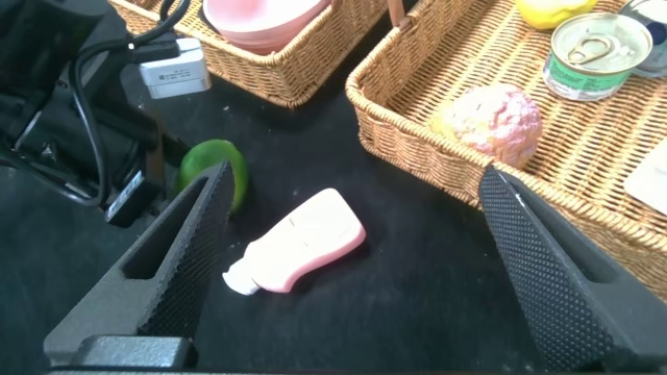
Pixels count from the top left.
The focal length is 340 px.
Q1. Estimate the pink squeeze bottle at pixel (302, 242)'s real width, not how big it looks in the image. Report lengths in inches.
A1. It measures about 1.8 inches.

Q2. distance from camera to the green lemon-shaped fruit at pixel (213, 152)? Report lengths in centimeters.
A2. Looks like 29.6 centimeters.

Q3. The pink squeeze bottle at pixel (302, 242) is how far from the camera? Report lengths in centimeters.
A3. Its depth is about 26.3 centimeters.

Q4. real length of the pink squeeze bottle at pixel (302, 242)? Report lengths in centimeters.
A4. My estimate is 11.3 centimeters.

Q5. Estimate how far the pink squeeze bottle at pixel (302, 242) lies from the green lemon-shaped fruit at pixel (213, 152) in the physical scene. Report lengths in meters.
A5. It comes to 0.114 meters.

